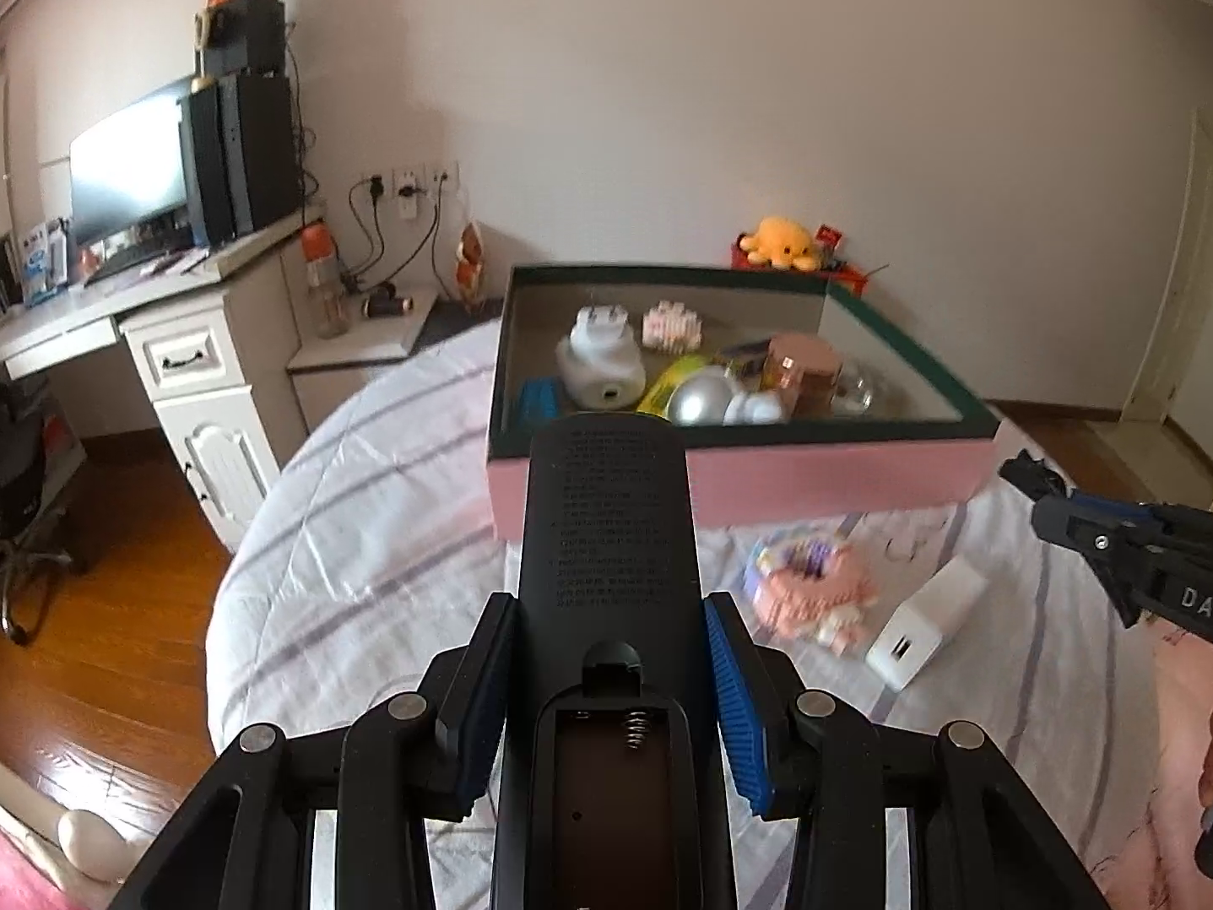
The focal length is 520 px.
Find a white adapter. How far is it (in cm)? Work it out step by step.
Pixel: (597, 357)
Opposite edges: (560, 370), (639, 348)
Size in pixels = √((639 − 560)² + (370 − 348)²) = 82 px
Physical size ≈ 4.9 cm
Distance from the camera = focal length × physical size / size in pixels = 520 × 4.9 / 82 = 31.1 cm
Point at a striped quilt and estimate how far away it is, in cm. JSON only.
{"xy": [382, 526], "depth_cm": 23.3}
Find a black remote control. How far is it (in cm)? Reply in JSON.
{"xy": [606, 542], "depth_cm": 11.8}
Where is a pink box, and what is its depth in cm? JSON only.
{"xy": [787, 483], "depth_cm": 23.3}
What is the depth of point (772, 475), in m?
0.23
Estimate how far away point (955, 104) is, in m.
1.01
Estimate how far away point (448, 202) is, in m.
1.14
